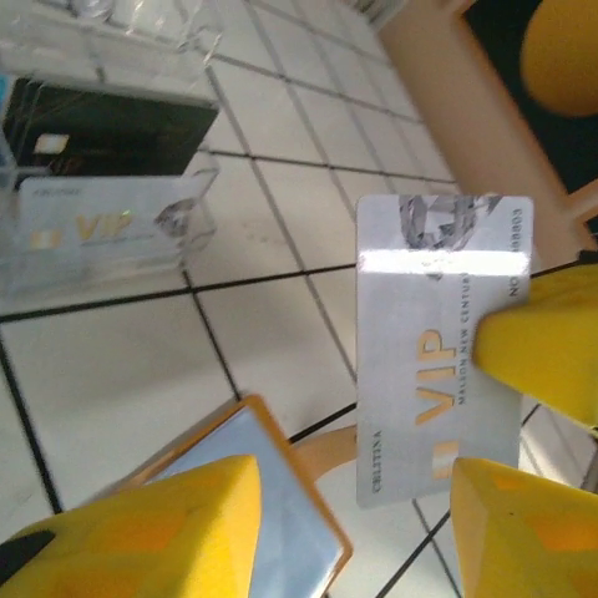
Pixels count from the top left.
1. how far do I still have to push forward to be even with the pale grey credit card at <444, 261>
I'd say 0.056 metres.
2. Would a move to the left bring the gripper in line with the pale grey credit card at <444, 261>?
No
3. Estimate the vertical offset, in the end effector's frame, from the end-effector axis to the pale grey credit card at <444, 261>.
The gripper should go 0.023 metres up.
